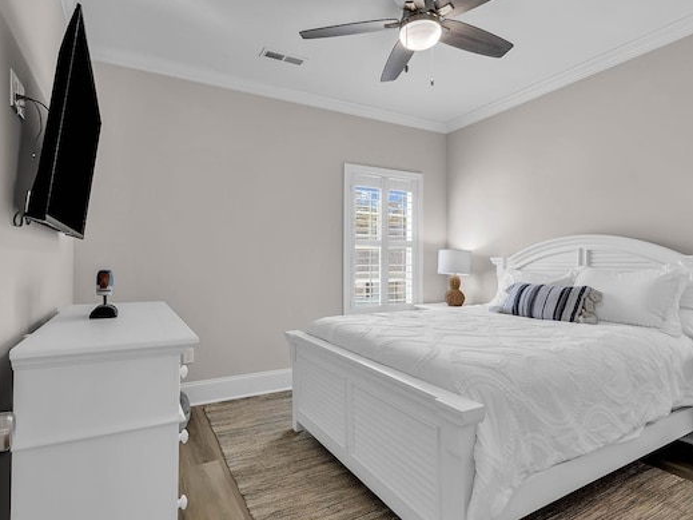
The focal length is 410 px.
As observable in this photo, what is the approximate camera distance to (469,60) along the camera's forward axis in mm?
3325

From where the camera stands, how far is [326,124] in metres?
4.06

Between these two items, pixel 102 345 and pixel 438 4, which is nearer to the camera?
pixel 102 345

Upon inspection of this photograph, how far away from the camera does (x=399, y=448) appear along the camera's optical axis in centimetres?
177

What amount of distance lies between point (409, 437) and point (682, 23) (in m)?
3.28

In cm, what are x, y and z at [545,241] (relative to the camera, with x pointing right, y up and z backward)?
(180, 17, -372)

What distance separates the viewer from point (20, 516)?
1.05 m

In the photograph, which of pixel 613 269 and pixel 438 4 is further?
pixel 613 269

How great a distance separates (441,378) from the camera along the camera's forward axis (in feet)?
5.41

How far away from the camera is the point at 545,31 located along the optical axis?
9.52 ft

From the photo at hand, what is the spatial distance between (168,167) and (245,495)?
2498 millimetres

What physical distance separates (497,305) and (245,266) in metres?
2.20

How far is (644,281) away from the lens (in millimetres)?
2653

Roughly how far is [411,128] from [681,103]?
7.89ft

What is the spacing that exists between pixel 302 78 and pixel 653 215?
2983 mm

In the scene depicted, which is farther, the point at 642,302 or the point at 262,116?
the point at 262,116

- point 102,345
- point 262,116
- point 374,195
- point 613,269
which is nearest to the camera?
point 102,345

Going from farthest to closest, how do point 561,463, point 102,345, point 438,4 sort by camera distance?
point 438,4 > point 561,463 > point 102,345

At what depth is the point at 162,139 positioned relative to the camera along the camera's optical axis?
10.8ft

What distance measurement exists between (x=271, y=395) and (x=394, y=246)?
2.03 metres

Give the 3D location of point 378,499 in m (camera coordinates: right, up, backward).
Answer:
(0.16, -1.19, -2.02)

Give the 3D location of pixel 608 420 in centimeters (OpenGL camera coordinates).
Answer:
(117, -72, -185)

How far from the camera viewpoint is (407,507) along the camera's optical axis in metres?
1.71
